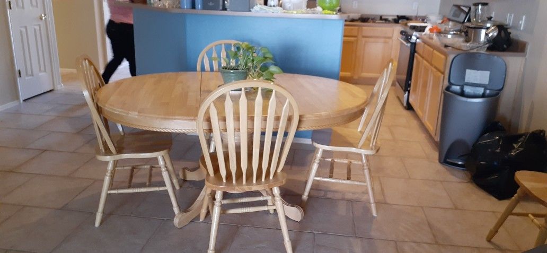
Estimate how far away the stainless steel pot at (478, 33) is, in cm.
315.0
